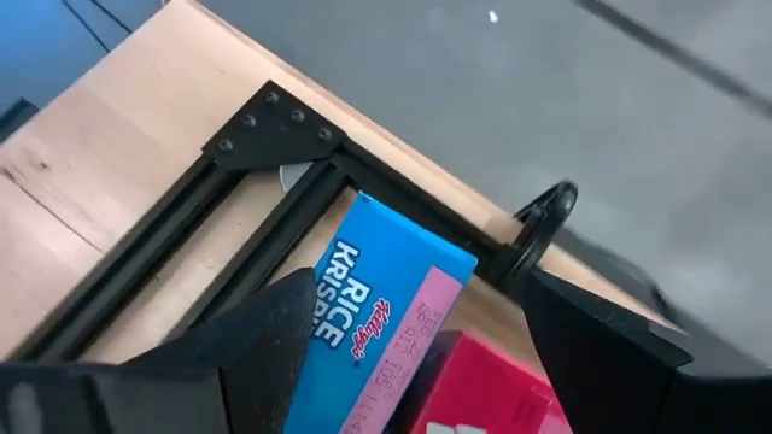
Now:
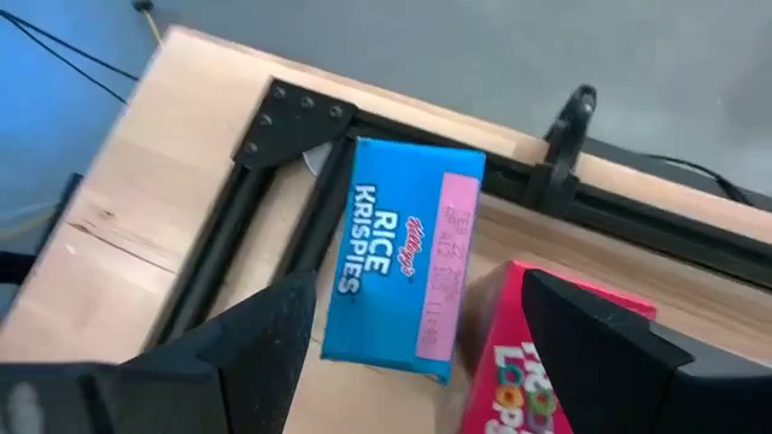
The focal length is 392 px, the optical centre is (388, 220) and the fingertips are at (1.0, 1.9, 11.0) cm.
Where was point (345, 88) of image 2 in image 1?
[337, 111]
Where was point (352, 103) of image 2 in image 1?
[343, 129]
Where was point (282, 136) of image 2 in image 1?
[263, 143]
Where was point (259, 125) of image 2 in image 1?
[242, 124]
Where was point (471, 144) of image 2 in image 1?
[446, 203]
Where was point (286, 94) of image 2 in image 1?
[278, 101]
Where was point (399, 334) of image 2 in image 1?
[325, 419]
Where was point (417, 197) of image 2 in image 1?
[396, 280]
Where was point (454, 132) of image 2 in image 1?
[432, 185]
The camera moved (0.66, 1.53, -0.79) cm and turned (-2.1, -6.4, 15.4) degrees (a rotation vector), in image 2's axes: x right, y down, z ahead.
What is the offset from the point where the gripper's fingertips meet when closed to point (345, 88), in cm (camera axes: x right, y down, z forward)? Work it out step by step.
Same point in image 1: (337, 111)
Lens distortion: small
Without the rotation = (337, 111) rotated by (2.1, 6.4, -15.4) degrees = (351, 109)
Shift in y = 109 − 88 = 21 px
Pixels from centre = 109 − 220 = -111 px
Depth = (focal length × move down − pixels from centre × move ahead) / shift = (392 × 1.53 − (-111) × (-0.79)) / 21 = (599.76 − 87.69) / 21 = 512.07 / 21 = 24.4 cm
Right of the camera = (x − centre x) × depth / focal length = (345 − 388) × 24.4 / 392 = -2.7 cm
Down from the camera = (y − centre y) × depth / focal length = (88 − 220) × 24.4 / 392 = -8.2 cm
From the fingertips = (right, down, depth) − fingertips = (-2.7, -8.2, 24.4) − (1.0, 1.9, 11.0) = (-3.7, -10.1, 13.4) cm
Would closing now pinch that exact spot? no
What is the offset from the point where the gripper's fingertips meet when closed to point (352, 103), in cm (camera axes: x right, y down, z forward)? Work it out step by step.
Same point in image 1: (343, 129)
Lens distortion: small
Without the rotation = (343, 129) rotated by (2.1, 6.4, -15.4) degrees = (362, 124)
Shift in y = 124 − 103 = 21 px
Pixels from centre = 124 − 220 = -96 px
Depth = (focal length × move down − pixels from centre × move ahead) / shift = (392 × 1.53 − (-96) × (-0.79)) / 21 = (599.76 − 75.84) / 21 = 523.92 / 21 = 24.9 cm
Right of the camera = (x − centre x) × depth / focal length = (352 − 388) × 24.9 / 392 = -2.3 cm
Down from the camera = (y − centre y) × depth / focal length = (103 − 220) × 24.9 / 392 = -7.4 cm
From the fingertips = (right, down, depth) − fingertips = (-2.3, -7.4, 24.9) − (1.0, 1.9, 11.0) = (-3.3, -9.3, 13.9) cm
Would closing now pinch that exact spot? no
